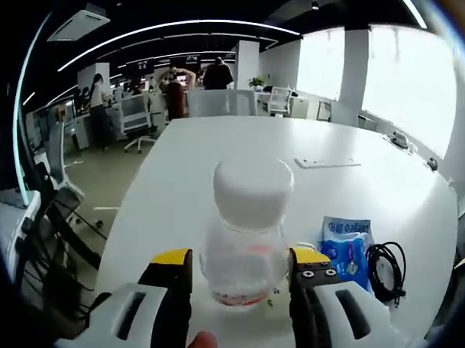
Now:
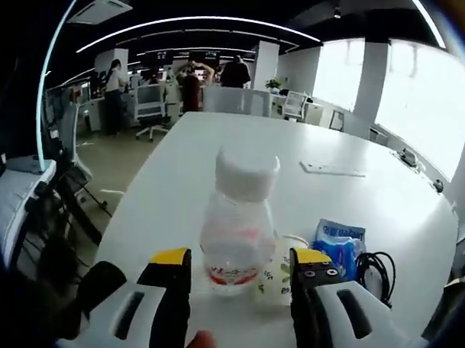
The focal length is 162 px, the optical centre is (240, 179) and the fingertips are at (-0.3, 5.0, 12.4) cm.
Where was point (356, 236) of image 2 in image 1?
[362, 230]
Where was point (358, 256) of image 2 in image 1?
[367, 249]
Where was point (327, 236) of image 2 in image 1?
[334, 234]
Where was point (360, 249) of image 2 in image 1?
[368, 242]
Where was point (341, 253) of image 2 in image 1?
[351, 249]
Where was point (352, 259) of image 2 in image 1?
[362, 254]
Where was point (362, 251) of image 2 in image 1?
[370, 243]
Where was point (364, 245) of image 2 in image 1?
[371, 237]
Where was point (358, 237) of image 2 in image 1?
[365, 230]
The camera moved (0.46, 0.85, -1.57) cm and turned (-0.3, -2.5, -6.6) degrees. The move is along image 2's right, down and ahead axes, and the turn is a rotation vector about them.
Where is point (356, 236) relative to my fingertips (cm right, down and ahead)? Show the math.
In image 1: (362, 230)
Lens distortion: too large to triangulate
Estimated depth ≈ 22.3 cm
Right of the camera ≈ 20.8 cm
Down from the camera ≈ 10.3 cm
Offset = (right, down, depth) − fingertips = (20.8, 10.3, 22.3) − (-0.3, 5.0, 12.4) = (21.1, 5.3, 9.9) cm
Between the fingers? no
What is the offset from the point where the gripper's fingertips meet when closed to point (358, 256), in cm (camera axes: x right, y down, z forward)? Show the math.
In image 1: (367, 249)
Lens distortion: too large to triangulate
Estimated depth ≈ 18.3 cm
Right of the camera ≈ 18.6 cm
Down from the camera ≈ 12.1 cm
Offset = (right, down, depth) − fingertips = (18.6, 12.1, 18.3) − (-0.3, 5.0, 12.4) = (18.9, 7.1, 5.9) cm
Between the fingers? no
